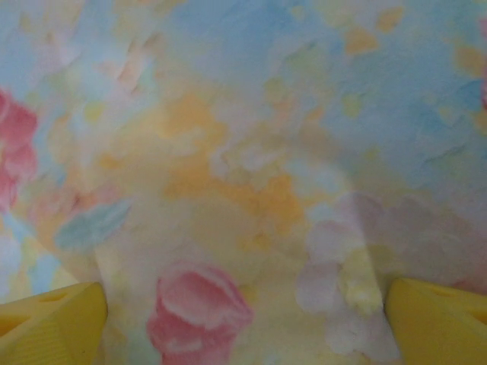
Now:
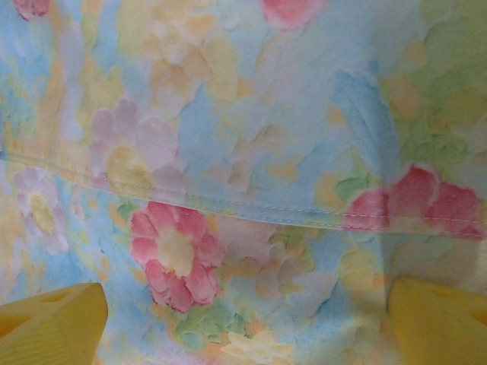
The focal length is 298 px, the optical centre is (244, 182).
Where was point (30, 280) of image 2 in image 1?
out of view
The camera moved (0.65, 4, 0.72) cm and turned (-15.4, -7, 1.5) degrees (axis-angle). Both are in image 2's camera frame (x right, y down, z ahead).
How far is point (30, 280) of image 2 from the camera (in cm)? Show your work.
Match in image 1: out of view, so can't triangulate
Depth ≈ 18.6 cm
